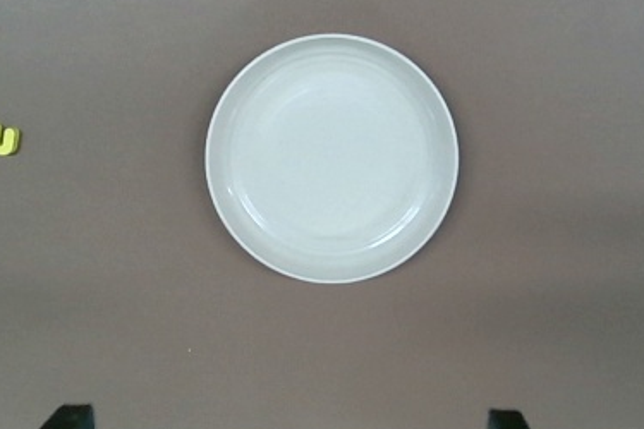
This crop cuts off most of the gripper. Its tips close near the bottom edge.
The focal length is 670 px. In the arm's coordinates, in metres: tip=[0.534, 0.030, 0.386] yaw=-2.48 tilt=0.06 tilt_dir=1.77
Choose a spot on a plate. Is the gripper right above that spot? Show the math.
Plate: at (330, 136)
Going straight down, the gripper lands at: (335, 176)
Error right in the picture: about -0.003 m
Error up in the picture: about 0.033 m
Picture right, in the arm's axes = (cos(yaw), sin(yaw)) = (cos(-2.48), sin(-2.48)) = (-0.789, -0.614)
Picture up, in the arm's axes = (-sin(yaw), cos(yaw)) = (0.614, -0.789)
Move = error right * picture right + error up * picture up = -0.003 * (-0.789, -0.614) + 0.033 * (0.614, -0.789) = (0.023, -0.024) m
Target = tip + move = (0.534, 0.030) + (0.023, -0.024) = (0.557, 0.006) m
Distance to move = sqrt(0.023^2 + (-0.024)^2) = 0.033 m
Lined up (within 0.02 m)? 0.033 >= 0.02, so no
